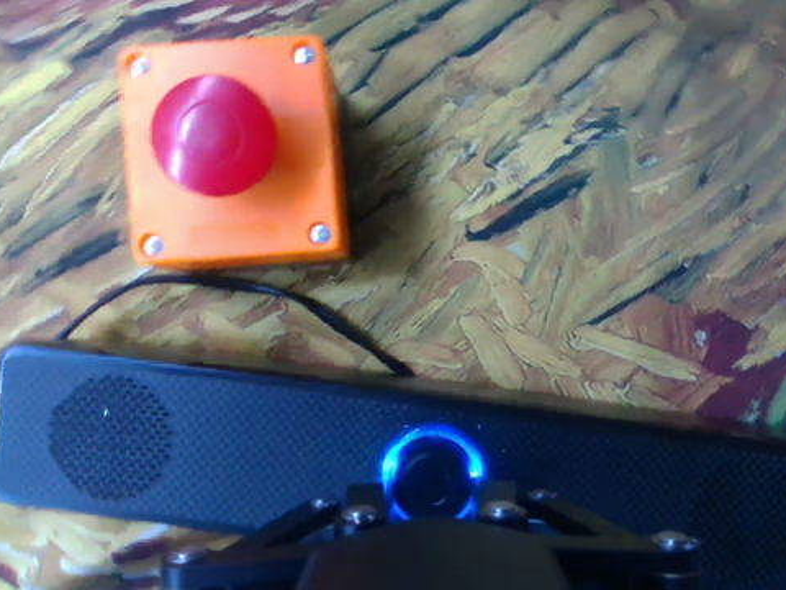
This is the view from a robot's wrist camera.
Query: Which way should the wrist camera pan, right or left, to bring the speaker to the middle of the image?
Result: Left.
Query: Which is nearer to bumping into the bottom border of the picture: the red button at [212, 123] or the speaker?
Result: The speaker.
